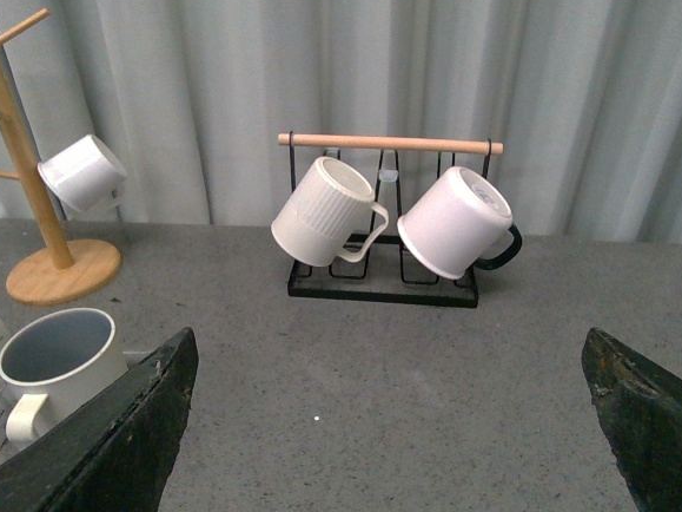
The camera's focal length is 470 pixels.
the cup located at (x=330, y=204) left-right relation to gripper: left
axial distance tip to the cup located at (x=330, y=204) (centimeters): 35.2
